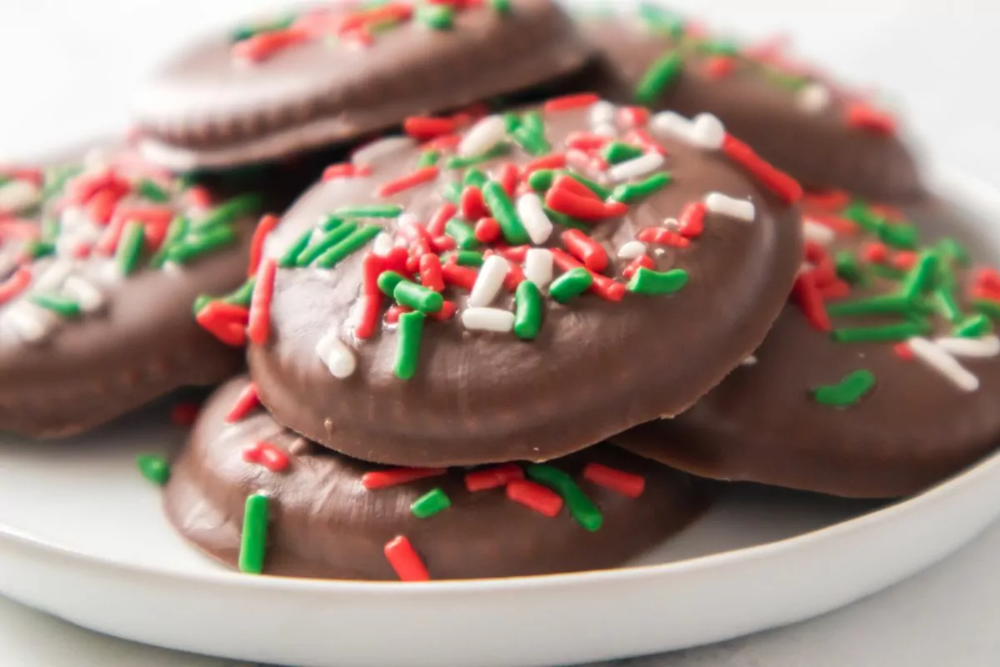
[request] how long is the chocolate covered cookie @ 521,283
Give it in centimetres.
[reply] Around 5.2 cm.
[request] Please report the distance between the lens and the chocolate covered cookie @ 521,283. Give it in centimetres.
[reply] Around 13.9 cm.
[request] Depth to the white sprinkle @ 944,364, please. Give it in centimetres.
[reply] Around 14.7 cm.
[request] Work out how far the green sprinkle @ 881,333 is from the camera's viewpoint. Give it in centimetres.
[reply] Around 15.0 cm.
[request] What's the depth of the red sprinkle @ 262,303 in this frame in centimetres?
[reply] Around 15.0 cm.
